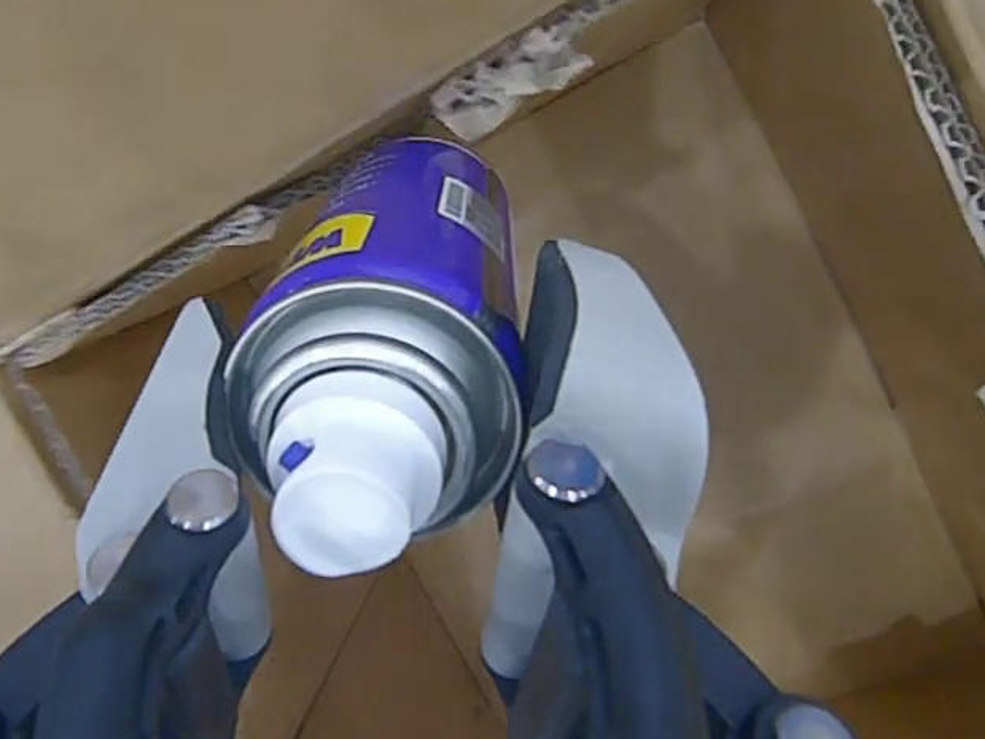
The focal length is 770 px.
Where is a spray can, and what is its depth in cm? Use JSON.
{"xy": [376, 360], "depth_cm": 10.4}
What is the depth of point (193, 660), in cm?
7.9
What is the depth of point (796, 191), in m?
0.294
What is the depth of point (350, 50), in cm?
16.3
